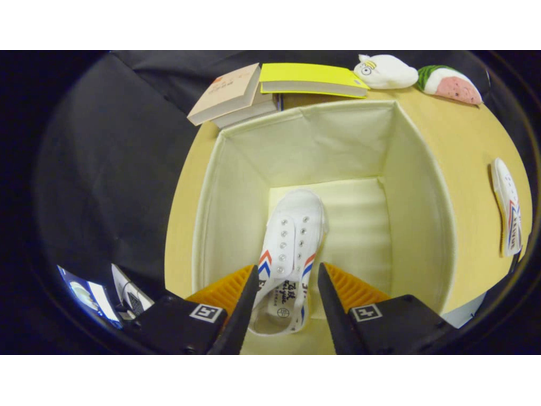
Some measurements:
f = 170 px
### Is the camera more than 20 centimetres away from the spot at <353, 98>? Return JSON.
{"estimate": true}

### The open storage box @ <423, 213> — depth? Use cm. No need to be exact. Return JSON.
{"estimate_cm": 10}

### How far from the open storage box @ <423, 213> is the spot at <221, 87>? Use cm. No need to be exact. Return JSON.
{"estimate_cm": 49}

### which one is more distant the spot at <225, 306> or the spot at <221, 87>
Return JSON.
{"estimate": "spot at <221, 87>"}

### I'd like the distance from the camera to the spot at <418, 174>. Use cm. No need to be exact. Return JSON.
{"estimate_cm": 10}

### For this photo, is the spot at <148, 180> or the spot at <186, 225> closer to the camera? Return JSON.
{"estimate": "spot at <186, 225>"}

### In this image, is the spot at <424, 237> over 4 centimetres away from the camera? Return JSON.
{"estimate": true}

